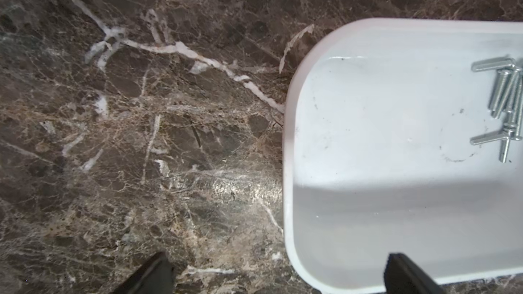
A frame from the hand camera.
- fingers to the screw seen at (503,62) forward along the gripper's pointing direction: 14.7 cm
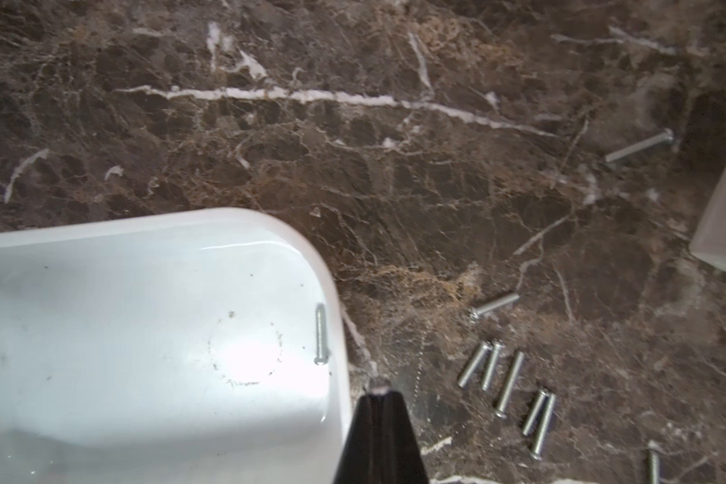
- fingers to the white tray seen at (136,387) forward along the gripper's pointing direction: 7.5 cm
